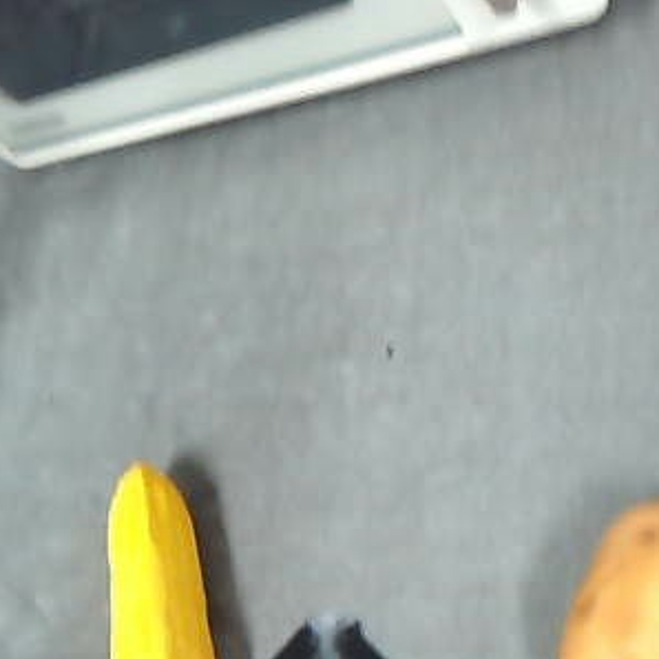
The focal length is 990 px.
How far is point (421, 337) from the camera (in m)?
0.459
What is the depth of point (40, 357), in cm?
58.7
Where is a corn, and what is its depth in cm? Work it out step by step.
Position in the image: (164, 651)
Opposite edges: (111, 611), (203, 600)
Span in the image = √((203 - 111)² + (611 - 600)²) = 93 px
Physical span ≈ 4.1 cm
Depth = focal length × physical span / span in the image = 990 × 4.1 / 93 = 43.6 cm
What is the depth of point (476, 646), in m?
0.403
